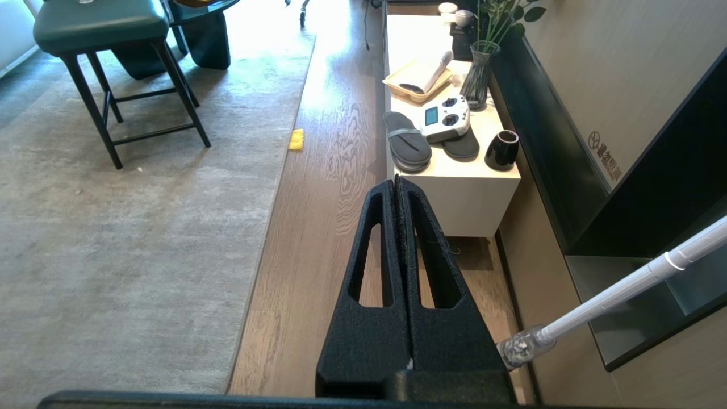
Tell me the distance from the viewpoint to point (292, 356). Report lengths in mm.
1128 millimeters

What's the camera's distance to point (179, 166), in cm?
167.0 centimeters

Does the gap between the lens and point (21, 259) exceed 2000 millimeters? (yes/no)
no

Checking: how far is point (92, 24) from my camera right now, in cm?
125.8 centimeters

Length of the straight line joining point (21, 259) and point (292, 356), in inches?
42.9 inches

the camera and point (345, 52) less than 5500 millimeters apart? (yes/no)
yes

